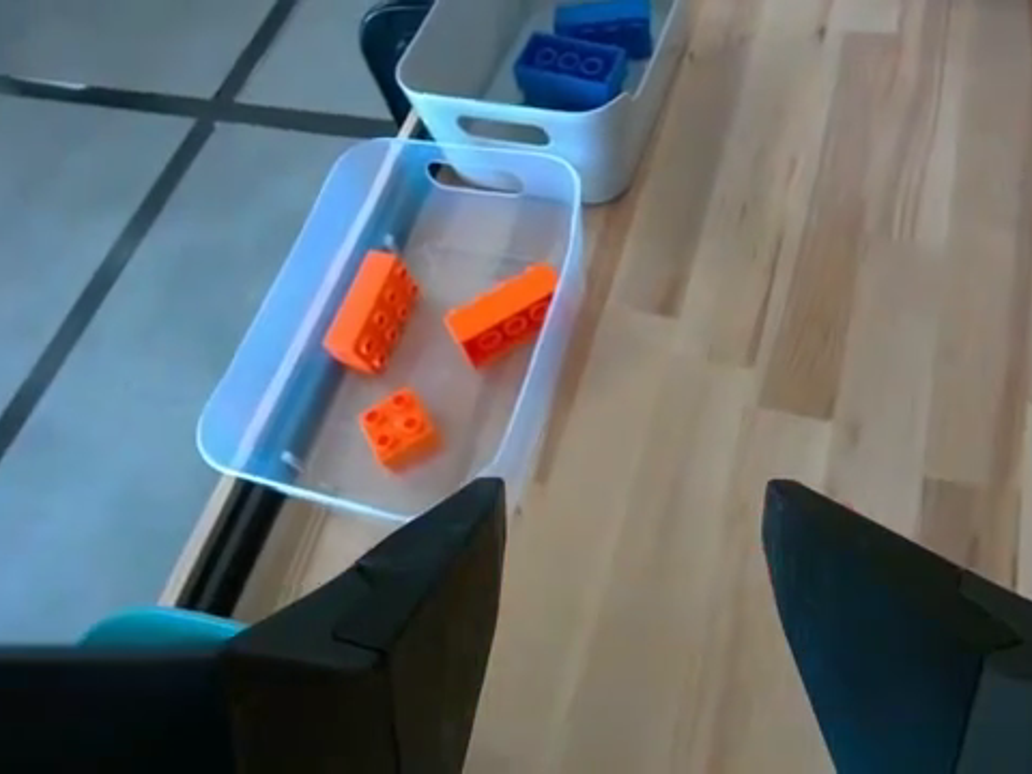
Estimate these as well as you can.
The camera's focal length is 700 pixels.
What would you say the width of the orange brick near (x=379, y=299) is? Reply in plain English.
Approximately 3.8 cm.
What does the orange brick near (x=379, y=299) measure lengthwise? Reply in plain English.
About 6.6 cm, I think.
At what distance from the camera does the blue block near (x=570, y=72) appear? Reply in plain English.
Roughly 43.0 cm from the viewpoint.
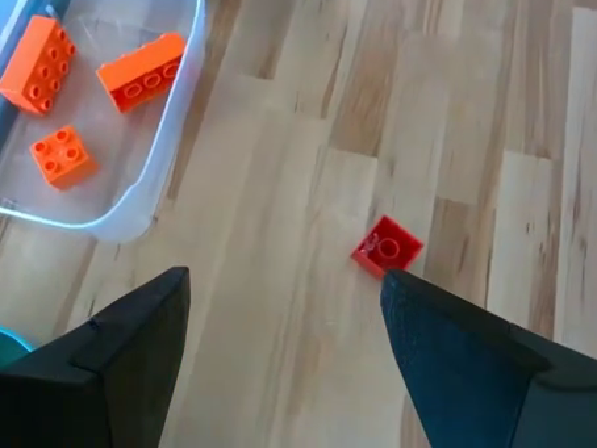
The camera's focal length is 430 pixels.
What would you say the width of the red block near (x=388, y=250) is? Reply in plain English.
Approximately 3.2 cm.
At what distance from the camera does the red block near (x=388, y=250) appear? Reply in plain English.
Roughly 27.6 cm from the viewpoint.
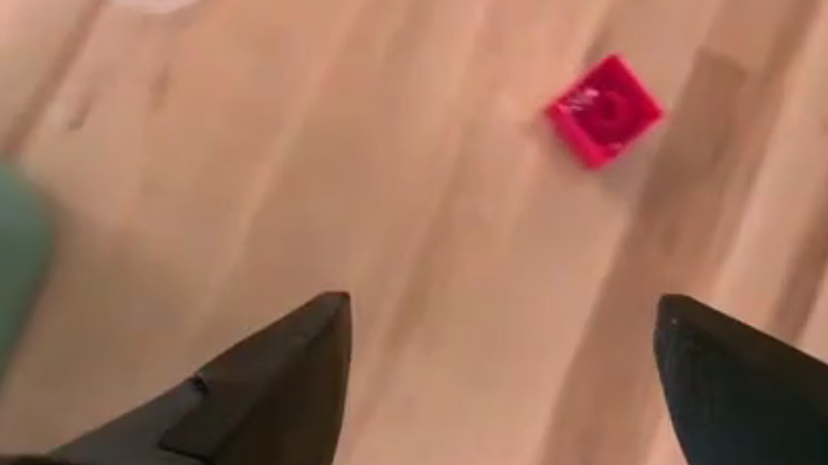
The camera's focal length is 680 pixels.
At what distance from the camera does the red block near (x=605, y=111) appear? Reply in plain English.
Roughly 26.2 cm from the viewpoint.
